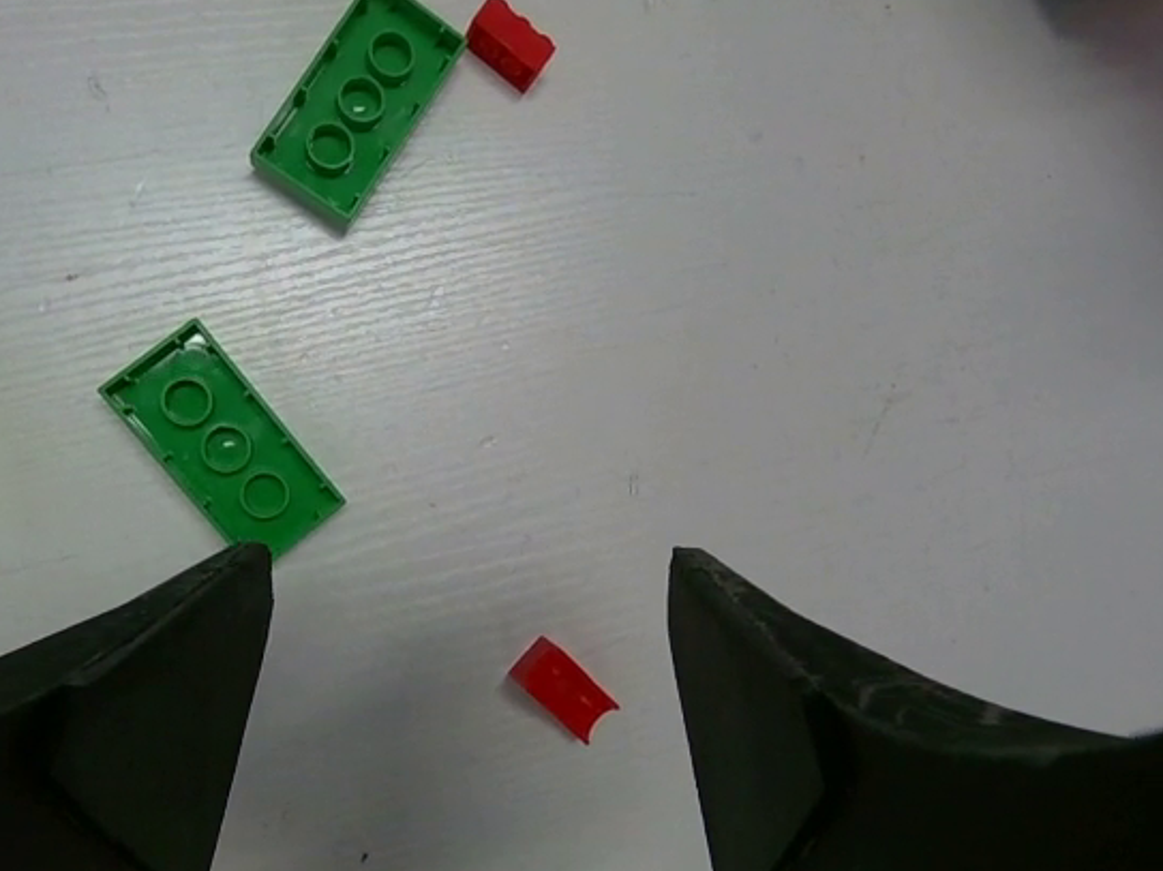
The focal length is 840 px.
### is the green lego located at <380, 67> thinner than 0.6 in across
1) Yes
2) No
2

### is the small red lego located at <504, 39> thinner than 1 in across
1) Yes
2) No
1

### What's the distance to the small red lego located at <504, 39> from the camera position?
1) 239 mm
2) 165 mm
1

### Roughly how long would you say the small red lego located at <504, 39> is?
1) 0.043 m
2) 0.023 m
2

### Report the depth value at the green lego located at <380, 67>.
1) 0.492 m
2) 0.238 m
2

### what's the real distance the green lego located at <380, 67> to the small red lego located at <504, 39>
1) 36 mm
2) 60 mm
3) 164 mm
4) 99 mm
1

